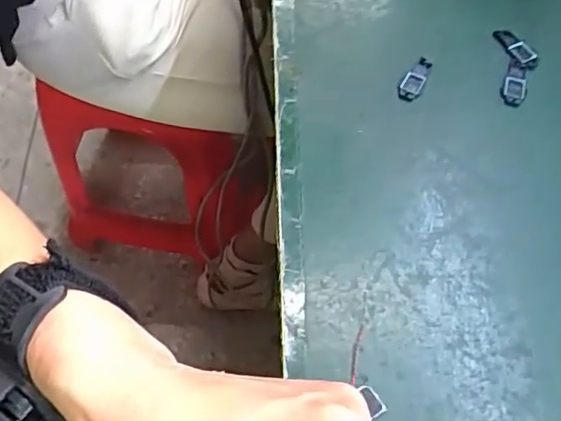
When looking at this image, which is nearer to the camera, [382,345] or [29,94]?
[382,345]

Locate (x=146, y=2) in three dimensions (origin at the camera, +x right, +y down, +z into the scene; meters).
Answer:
(-0.148, -0.229, 0.645)

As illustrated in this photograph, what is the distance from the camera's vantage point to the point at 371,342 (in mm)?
316

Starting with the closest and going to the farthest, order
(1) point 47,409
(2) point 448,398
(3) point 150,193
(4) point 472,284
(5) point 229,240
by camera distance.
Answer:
(1) point 47,409, (2) point 448,398, (4) point 472,284, (5) point 229,240, (3) point 150,193

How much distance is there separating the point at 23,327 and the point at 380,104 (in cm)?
26.7

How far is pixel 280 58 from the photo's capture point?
1.371ft

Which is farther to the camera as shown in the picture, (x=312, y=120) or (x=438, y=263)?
(x=312, y=120)

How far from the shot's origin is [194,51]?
0.666m

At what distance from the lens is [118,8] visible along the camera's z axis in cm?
63.4

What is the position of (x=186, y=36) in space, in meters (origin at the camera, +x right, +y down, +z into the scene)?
(-0.107, -0.197, 0.663)

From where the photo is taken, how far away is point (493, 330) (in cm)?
32.1

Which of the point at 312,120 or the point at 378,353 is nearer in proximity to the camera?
the point at 378,353

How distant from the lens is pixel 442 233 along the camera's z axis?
35.1 cm

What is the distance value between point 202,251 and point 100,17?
43.7 cm

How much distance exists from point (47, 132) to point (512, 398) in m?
0.777

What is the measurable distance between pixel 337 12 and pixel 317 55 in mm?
47

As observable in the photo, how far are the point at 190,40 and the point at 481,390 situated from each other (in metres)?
0.504

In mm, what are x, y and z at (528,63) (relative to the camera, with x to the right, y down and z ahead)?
(179, -106, 422)

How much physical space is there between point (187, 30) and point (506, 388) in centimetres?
51.6

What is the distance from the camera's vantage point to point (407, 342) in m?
0.315

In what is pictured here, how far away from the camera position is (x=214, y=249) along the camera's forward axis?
958 millimetres

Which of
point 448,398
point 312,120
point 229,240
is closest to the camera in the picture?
point 448,398

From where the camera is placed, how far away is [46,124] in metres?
0.876
